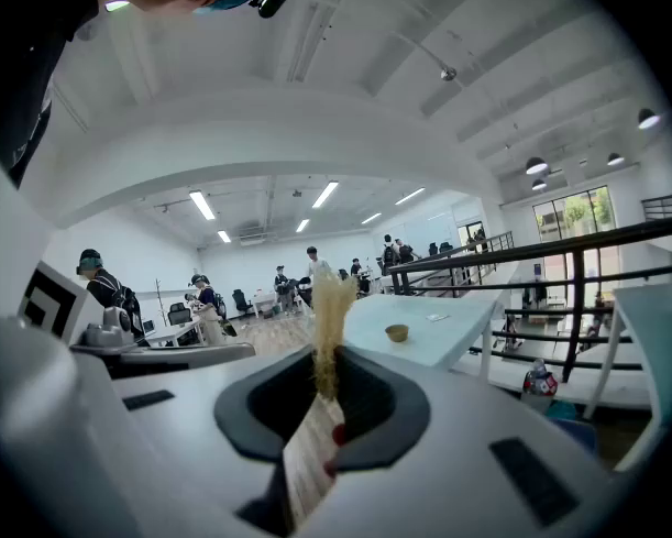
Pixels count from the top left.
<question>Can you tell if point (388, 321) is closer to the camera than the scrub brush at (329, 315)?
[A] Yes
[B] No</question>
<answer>[B] No</answer>
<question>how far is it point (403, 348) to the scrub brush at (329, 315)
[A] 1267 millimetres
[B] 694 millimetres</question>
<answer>[B] 694 millimetres</answer>
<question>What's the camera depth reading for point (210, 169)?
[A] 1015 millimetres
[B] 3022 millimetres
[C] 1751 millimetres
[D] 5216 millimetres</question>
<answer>[A] 1015 millimetres</answer>
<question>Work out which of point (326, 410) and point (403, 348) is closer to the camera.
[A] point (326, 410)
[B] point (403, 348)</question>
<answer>[B] point (403, 348)</answer>
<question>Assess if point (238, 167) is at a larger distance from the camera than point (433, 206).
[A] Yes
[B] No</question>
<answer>[B] No</answer>
